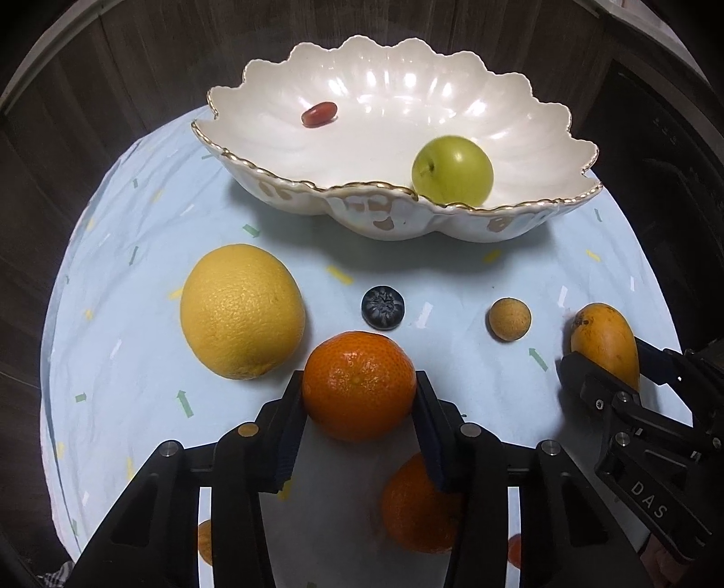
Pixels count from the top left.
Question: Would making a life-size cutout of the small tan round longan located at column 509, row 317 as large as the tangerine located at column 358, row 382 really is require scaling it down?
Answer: No

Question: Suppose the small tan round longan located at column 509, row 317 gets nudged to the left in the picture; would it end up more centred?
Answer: Yes

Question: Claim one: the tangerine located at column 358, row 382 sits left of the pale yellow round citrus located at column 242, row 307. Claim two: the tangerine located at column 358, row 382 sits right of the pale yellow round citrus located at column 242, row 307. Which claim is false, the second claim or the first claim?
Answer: The first claim

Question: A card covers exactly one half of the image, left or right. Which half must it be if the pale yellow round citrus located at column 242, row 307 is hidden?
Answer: Left

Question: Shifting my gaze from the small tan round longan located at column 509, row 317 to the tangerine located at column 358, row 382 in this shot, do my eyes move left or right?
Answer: Left

